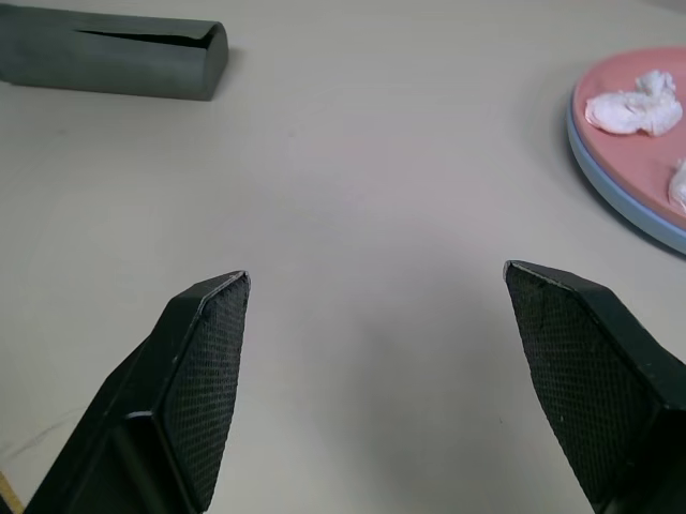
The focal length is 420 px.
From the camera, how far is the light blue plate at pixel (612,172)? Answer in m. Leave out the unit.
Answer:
0.238
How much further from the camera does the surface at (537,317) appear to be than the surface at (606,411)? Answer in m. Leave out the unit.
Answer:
0.021
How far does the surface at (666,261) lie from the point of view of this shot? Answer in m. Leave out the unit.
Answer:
0.228
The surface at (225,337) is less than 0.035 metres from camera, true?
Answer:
No.
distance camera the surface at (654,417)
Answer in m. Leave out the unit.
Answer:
0.056
